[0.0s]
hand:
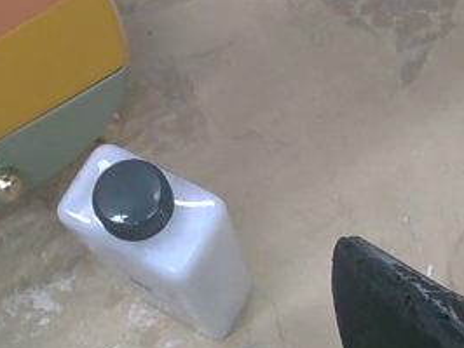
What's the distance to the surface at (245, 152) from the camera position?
about 500 millimetres
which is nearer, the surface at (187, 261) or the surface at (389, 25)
the surface at (187, 261)
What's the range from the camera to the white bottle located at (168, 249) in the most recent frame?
about 306 millimetres
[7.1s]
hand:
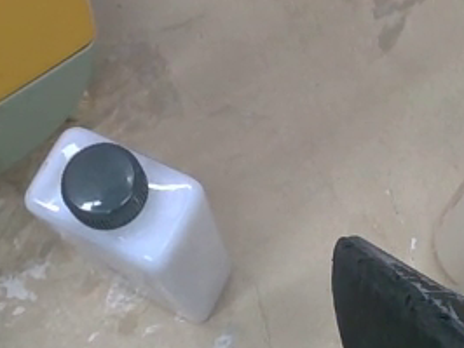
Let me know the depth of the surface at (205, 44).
about 504 millimetres
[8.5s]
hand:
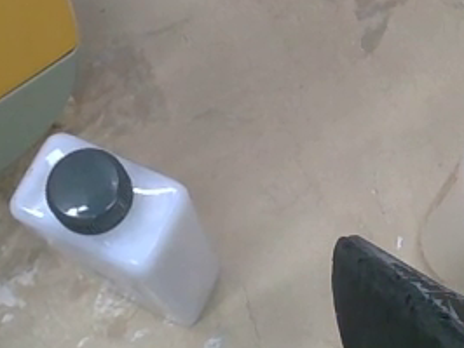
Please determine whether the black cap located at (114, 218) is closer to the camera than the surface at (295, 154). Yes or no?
yes
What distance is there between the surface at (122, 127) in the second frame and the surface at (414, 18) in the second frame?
about 224 millimetres
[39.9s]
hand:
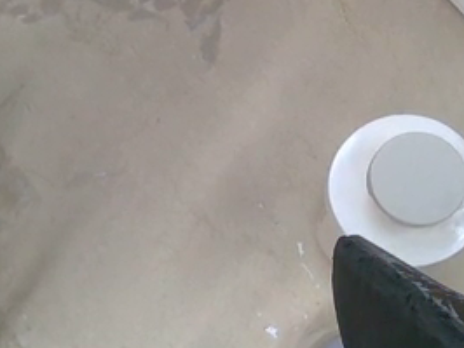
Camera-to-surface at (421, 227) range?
about 288 millimetres
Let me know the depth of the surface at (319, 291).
about 431 millimetres
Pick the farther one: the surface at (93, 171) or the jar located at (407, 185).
the surface at (93, 171)
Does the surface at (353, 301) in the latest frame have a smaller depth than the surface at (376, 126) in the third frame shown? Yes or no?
yes
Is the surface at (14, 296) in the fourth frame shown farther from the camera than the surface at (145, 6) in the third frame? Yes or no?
no
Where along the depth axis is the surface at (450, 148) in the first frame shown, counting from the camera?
about 485 millimetres
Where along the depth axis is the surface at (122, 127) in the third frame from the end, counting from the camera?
about 486 millimetres
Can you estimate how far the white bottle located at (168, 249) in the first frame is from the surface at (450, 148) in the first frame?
about 259 millimetres
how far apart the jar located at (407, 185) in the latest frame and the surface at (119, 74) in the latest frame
about 248 millimetres
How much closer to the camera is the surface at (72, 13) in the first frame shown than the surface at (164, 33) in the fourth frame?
109 millimetres
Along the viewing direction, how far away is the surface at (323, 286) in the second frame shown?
about 437 millimetres
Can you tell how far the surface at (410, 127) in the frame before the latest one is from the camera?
about 470 millimetres
